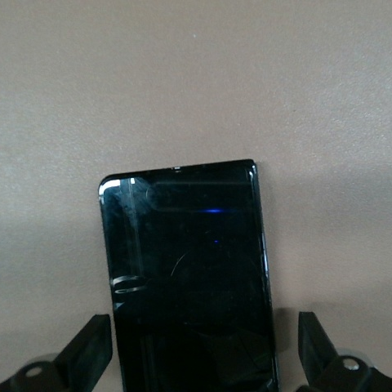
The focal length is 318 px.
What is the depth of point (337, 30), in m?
0.146
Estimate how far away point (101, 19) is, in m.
0.142
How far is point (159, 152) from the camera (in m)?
0.145
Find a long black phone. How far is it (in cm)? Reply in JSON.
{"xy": [189, 278], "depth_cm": 13.8}
